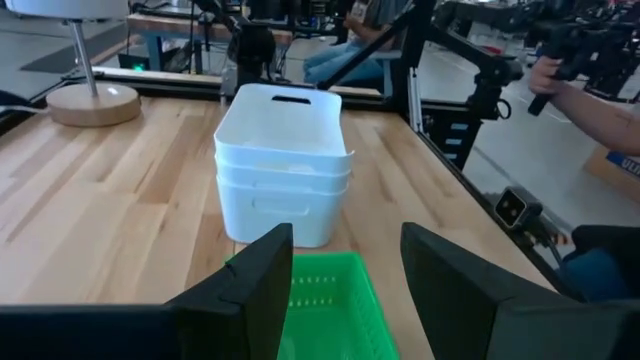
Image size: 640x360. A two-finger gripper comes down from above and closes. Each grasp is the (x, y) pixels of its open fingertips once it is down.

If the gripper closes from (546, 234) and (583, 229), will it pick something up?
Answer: No

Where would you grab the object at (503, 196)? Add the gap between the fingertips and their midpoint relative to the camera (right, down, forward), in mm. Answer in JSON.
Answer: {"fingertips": [[529, 247], [561, 242]], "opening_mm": 56, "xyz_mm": [288, 80, 414]}

